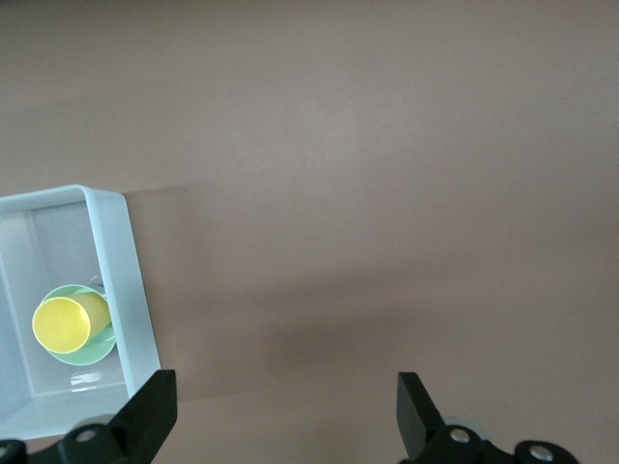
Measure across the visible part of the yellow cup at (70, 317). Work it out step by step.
Real size ≈ 7.2 cm
Endpoints: (65, 297), (78, 349)
Size in the image = √((78 − 65)² + (349 − 297)²) = 54 px
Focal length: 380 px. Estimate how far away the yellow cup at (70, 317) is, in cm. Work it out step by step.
Depth = focal length × real size / size in the image = 380 × 7.2 / 54 = 50.7 cm
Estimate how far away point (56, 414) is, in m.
0.567
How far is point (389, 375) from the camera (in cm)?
58.6
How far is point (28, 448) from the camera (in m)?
0.573
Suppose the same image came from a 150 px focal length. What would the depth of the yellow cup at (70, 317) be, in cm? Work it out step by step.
Depth = focal length × real size / size in the image = 150 × 7.2 / 54 = 20.0 cm
